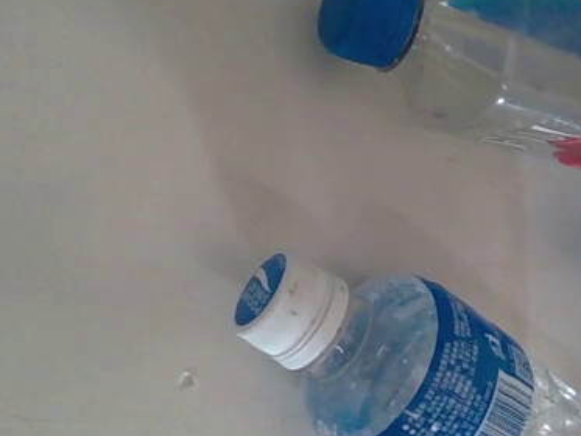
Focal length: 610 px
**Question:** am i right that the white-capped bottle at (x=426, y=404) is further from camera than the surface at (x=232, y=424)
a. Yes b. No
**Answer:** b

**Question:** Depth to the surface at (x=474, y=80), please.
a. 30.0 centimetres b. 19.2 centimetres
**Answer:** b

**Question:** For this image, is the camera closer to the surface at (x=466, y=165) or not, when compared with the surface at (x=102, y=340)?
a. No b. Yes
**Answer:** a

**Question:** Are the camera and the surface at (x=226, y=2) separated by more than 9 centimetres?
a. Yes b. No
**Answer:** a

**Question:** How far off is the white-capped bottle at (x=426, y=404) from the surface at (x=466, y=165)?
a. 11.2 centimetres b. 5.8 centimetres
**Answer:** a

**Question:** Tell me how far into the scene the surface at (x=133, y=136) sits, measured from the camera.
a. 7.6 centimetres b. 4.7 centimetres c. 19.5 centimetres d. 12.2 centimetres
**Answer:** c

